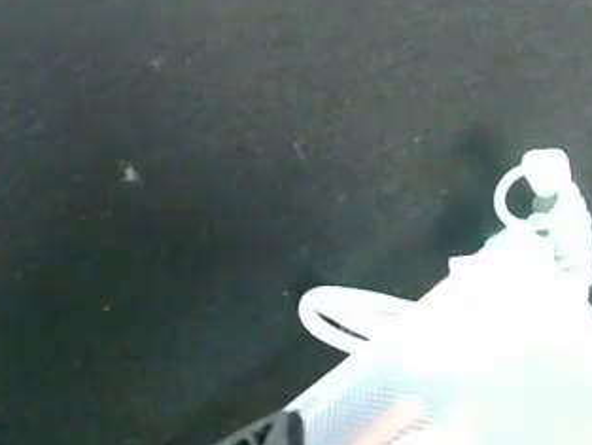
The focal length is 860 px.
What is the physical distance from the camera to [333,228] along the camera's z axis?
327mm

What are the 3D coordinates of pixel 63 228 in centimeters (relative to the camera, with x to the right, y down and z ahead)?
(-9.2, 0.3, 34.6)

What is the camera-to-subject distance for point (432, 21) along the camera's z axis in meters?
0.36

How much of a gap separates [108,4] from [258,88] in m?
0.08

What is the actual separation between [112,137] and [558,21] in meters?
0.19

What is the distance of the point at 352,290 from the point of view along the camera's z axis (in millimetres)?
313

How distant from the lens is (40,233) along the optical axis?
1.137 ft

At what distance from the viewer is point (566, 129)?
328 mm

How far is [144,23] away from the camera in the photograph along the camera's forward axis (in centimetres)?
37.9

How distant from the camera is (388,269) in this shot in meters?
0.32

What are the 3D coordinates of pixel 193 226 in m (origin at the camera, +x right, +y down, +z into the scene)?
(-0.040, 0.002, 0.337)

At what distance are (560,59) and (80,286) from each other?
0.21m

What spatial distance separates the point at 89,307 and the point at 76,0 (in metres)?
0.14

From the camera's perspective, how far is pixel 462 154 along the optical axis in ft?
1.08

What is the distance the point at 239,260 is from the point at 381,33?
0.11 metres

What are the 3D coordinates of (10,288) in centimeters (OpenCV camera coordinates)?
(-11.1, 2.6, 33.9)

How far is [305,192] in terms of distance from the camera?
335 mm

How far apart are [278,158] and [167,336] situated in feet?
0.27
